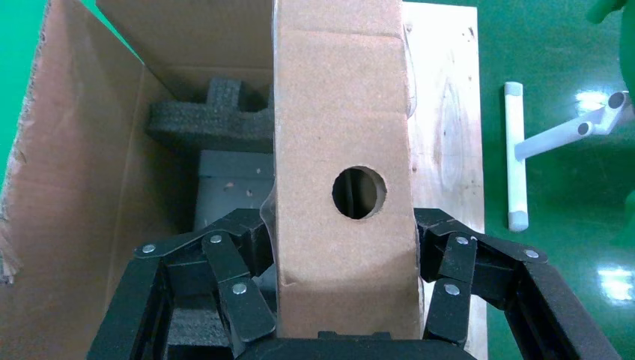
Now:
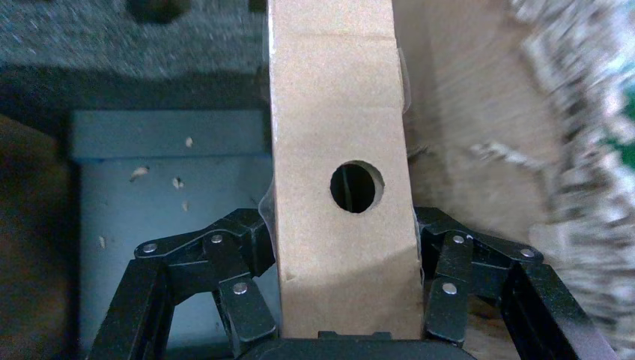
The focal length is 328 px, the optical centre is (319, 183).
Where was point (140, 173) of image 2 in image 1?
[229, 186]
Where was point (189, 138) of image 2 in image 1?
[258, 168]
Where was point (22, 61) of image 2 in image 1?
[192, 131]
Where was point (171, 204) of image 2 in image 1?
[244, 205]
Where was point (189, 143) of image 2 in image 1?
[258, 171]
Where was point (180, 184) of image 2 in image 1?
[250, 193]
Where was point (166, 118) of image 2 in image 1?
[248, 156]
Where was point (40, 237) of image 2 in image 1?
[177, 215]
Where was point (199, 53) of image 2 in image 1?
[270, 129]
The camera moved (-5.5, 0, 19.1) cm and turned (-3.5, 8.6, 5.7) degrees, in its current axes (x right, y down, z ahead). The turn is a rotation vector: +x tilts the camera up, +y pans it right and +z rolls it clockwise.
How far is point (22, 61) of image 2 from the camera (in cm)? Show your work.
Match in image 1: (192, 131)
Lens distortion: small
Corrected for the turn = (192, 131) rotated by (3.5, -8.6, -5.7) degrees = (123, 122)
Parallax in x = 123 - 22 = 101 px
Pixels from centre = 123 - 319 = -196 px
Depth = (focal length * move right - pixels from centre * move ahead) / parallax = (328 * (-5.5) - (-196) * 19.1) / 101 = (-1804 - (-3743.6)) / 101 = 1939.6 / 101 = 19.2 cm
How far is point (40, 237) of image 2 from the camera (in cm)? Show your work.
Match in image 1: (177, 215)
Lens distortion: small
Corrected for the turn = (177, 215) rotated by (3.5, -8.6, -5.7) degrees = (118, 214)
Parallax in x = 118 - 40 = 78 px
Pixels from centre = 118 - 319 = -201 px
Depth = (focal length * move right - pixels from centre * move ahead) / parallax = (328 * (-5.5) - (-201) * 19.1) / 78 = (-1804 - (-3839.1)) / 78 = 2035.1 / 78 = 26.1 cm
